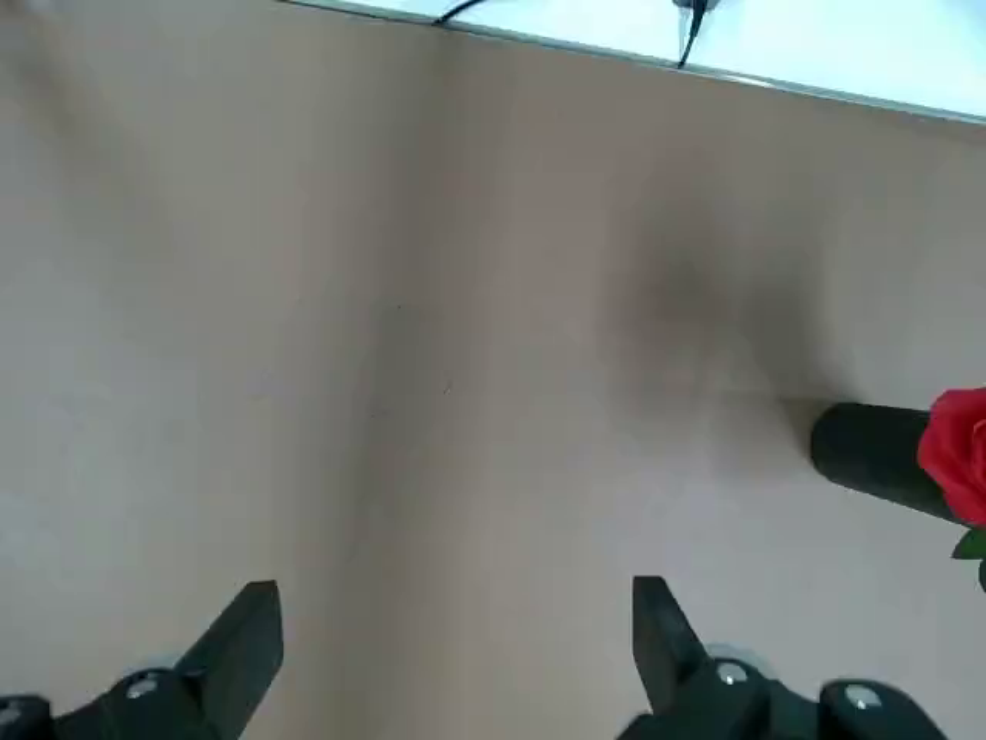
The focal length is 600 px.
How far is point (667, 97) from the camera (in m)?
0.656
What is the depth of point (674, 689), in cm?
10.3
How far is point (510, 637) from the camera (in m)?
0.653
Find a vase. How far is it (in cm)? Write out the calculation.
Location: (865, 446)
Opposite edges: (878, 496), (905, 408)
Size in pixels = √((905 - 878)² + (496 - 408)²) = 92 px
Real size ≈ 8.9 cm
Distance = focal length · real size / size in pixels = 600 · 8.9 / 92 = 58.0 cm
